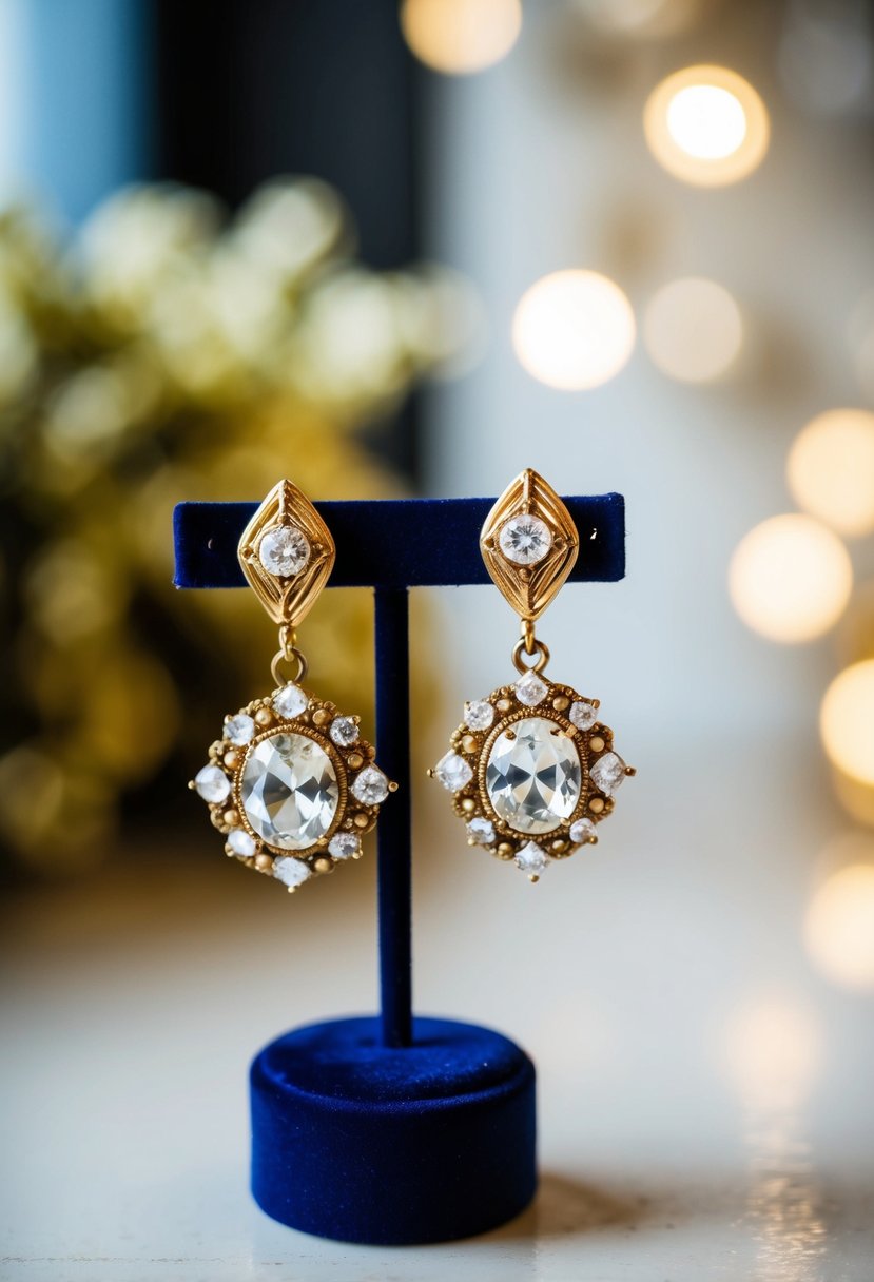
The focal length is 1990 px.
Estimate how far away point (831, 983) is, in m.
0.337
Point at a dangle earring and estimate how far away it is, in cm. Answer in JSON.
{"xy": [292, 735], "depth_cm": 25.5}
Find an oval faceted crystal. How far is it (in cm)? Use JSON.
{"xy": [289, 791], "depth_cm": 25.3}
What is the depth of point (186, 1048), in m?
0.308
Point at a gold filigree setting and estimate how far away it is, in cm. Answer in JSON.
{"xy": [340, 760], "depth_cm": 25.3}
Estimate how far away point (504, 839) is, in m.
0.256
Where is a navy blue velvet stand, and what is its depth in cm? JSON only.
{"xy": [393, 1068], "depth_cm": 25.8}
